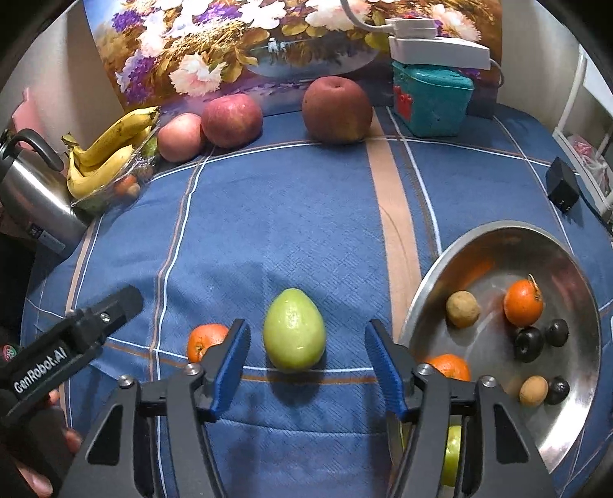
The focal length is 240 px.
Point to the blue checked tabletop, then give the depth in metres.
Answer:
(291, 215), 0.195 metres

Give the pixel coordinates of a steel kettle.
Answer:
[35,195]

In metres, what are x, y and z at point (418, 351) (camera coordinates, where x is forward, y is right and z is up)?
(0.127, 0.071, -0.055)

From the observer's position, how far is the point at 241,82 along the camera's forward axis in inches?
9.29

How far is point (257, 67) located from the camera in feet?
0.719

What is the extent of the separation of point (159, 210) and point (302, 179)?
17.6cm

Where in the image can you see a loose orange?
[205, 341]

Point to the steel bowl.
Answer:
[575,268]

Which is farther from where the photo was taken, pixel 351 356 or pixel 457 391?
pixel 351 356

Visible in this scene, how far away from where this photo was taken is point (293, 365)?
0.124 m

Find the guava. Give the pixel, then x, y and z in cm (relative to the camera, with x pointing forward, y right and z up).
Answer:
(294, 330), at (12.8, -0.6, -3.8)

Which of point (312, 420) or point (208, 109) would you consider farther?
point (208, 109)

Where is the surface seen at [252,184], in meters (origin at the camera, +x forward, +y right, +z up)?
(0.221, -0.053, 0.079)

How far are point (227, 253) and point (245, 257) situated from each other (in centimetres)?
1.9

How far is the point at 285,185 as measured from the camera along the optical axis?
0.694 ft

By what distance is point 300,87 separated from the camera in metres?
0.245

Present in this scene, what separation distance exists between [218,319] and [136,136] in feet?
0.942

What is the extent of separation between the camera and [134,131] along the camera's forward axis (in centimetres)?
21.1

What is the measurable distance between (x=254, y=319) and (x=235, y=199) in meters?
0.120

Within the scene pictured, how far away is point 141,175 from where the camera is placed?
24.9 centimetres

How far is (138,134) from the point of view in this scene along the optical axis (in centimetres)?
23.3

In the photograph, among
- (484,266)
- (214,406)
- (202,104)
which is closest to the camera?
(214,406)
